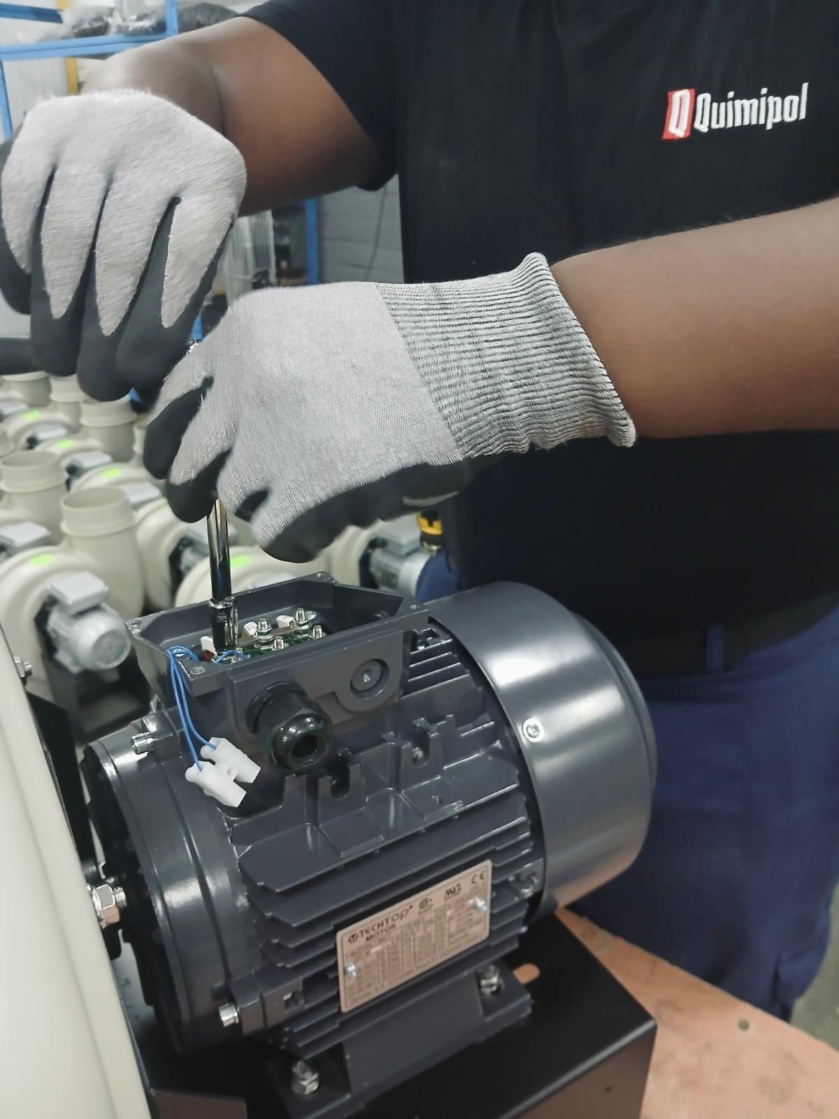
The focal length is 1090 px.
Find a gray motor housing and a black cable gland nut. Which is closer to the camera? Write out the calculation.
Gray motor housing: pixel (372, 809), depth ≈ 43.6 cm
Black cable gland nut: pixel (290, 727), depth ≈ 39.7 cm
Comparison: 39.7 < 43.6
Closer to the camera: black cable gland nut
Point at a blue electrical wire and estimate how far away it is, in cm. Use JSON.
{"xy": [184, 701], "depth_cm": 42.1}
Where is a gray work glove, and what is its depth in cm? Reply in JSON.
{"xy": [374, 400], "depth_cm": 40.0}
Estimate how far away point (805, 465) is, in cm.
57.1
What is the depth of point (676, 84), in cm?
53.2
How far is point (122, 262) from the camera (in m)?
0.455
